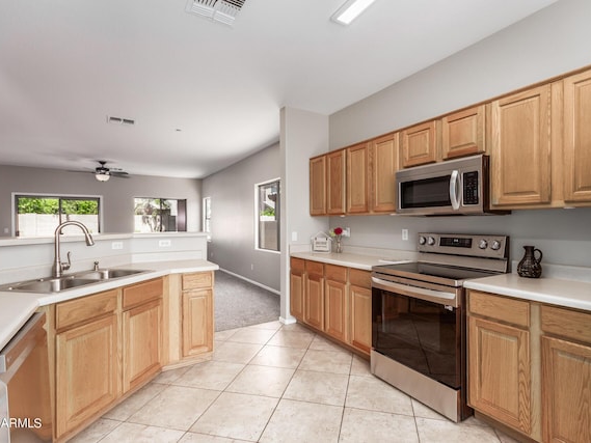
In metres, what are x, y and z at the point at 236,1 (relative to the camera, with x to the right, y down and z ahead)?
(-0.38, -1.42, 2.04)

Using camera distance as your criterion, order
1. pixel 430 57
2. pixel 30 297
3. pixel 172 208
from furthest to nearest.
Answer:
pixel 172 208
pixel 430 57
pixel 30 297

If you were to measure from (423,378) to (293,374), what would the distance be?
1049 mm

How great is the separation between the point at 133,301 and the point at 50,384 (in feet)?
2.19

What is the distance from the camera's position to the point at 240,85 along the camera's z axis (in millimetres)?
3347

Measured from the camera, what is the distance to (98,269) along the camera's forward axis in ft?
8.57

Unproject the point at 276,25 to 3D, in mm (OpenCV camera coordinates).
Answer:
(-137, -1449, 2325)

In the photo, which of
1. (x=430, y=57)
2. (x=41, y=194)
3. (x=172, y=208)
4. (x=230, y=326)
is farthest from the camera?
(x=172, y=208)

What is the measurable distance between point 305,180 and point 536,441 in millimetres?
3163

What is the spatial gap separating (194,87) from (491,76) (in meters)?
2.80

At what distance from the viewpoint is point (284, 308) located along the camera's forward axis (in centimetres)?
399

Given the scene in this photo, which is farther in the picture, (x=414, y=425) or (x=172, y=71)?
(x=172, y=71)

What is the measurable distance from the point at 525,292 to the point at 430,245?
113 centimetres

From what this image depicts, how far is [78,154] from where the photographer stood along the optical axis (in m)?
6.32

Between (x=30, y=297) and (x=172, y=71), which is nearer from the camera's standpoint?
(x=30, y=297)

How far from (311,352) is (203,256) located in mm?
1531

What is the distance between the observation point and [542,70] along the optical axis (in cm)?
212

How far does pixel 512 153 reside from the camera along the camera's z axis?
6.60 ft

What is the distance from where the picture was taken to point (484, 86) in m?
2.48

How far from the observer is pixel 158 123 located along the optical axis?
4.59m

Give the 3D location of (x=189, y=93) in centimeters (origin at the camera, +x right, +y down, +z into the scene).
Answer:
(-119, -143, 355)

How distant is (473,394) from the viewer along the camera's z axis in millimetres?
1935
